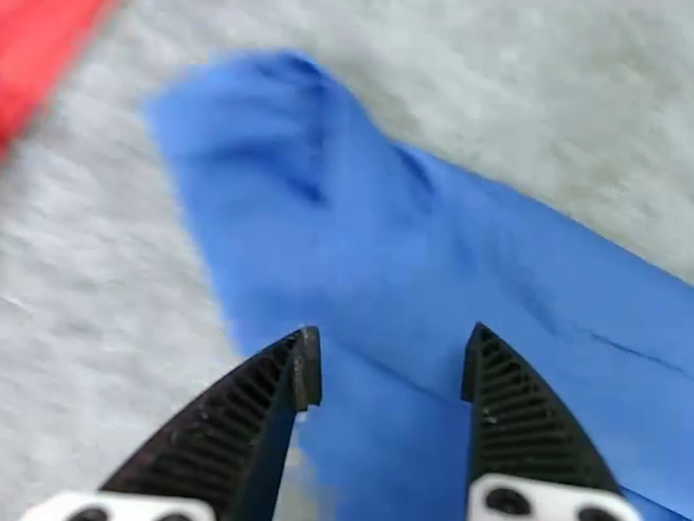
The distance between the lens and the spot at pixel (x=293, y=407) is 117 mm.
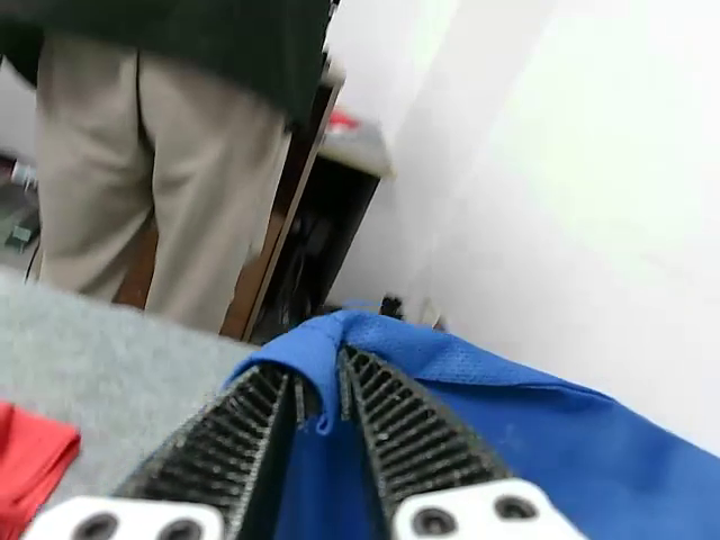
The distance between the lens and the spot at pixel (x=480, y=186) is 1326 mm.
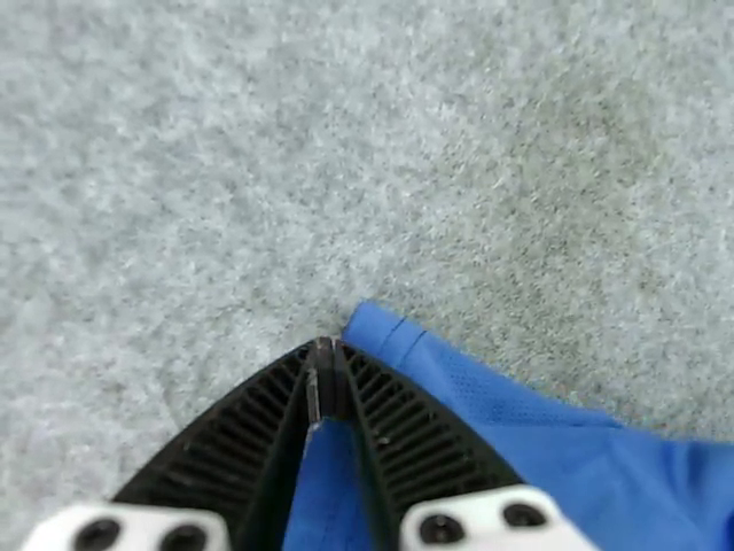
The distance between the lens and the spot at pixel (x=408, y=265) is 135 mm.
